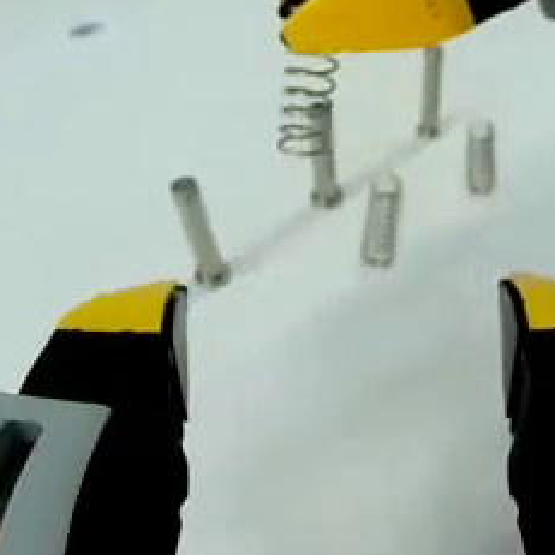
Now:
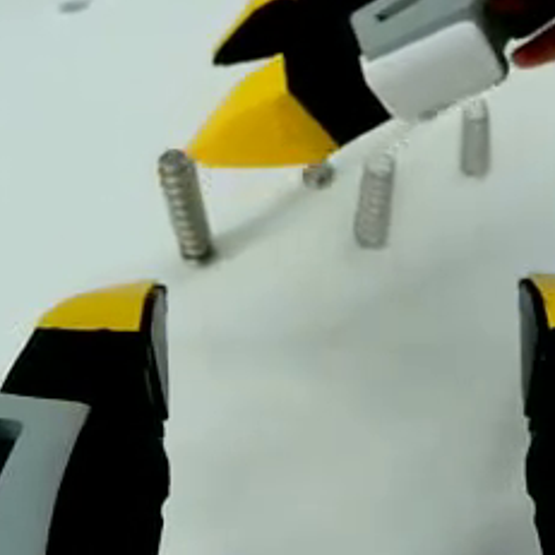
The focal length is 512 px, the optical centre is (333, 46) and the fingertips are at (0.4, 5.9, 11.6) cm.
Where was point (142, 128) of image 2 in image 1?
[158, 149]
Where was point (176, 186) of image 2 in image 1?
[188, 210]
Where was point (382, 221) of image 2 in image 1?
[389, 240]
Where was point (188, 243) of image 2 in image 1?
[201, 264]
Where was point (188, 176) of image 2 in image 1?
[199, 202]
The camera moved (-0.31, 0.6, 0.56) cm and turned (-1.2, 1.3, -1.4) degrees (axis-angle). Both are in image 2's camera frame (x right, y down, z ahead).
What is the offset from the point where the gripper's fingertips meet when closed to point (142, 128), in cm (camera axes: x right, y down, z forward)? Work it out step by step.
In image 1: (158, 149)
Lens distortion: too large to triangulate
Estimated depth ≈ 29.4 cm
Right of the camera ≈ -11.6 cm
Down from the camera ≈ 5.0 cm
Offset = (right, down, depth) − fingertips = (-11.6, 5.0, 29.4) − (0.4, 5.9, 11.6) = (-12.0, -0.9, 17.8) cm
Is that point where the fingertips would close? no
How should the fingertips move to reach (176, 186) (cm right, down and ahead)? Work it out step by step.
In image 1: (188, 210)
Lens distortion: too large to triangulate
Estimated depth ≈ 18.4 cm
Right of the camera ≈ -6.0 cm
Down from the camera ≈ 5.3 cm
Offset = (right, down, depth) − fingertips = (-6.0, 5.3, 18.4) − (0.4, 5.9, 11.6) = (-6.4, -0.6, 6.8) cm
Is that point where the fingertips would close? no
